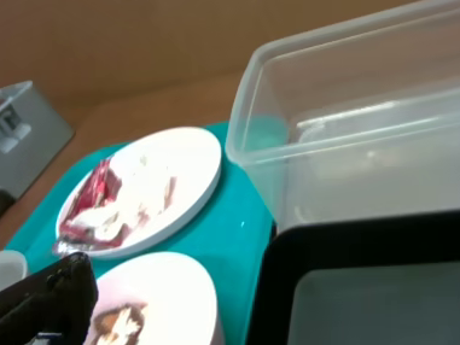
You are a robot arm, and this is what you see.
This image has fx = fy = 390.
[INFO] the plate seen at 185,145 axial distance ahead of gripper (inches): 13.8
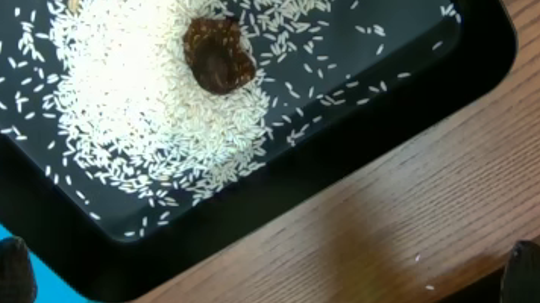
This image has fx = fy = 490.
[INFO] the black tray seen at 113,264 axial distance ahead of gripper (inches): 6.2
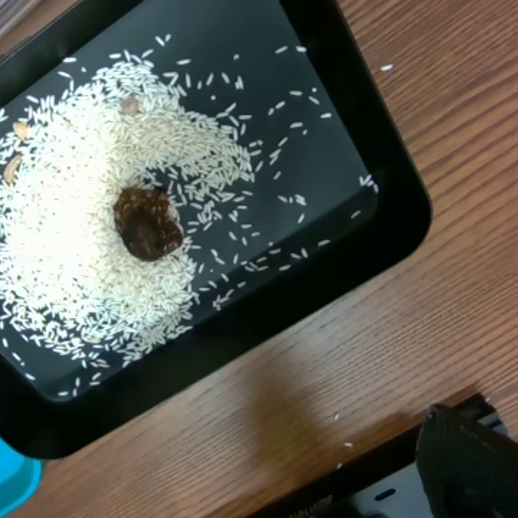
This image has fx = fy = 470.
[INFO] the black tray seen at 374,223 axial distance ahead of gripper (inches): 7.5
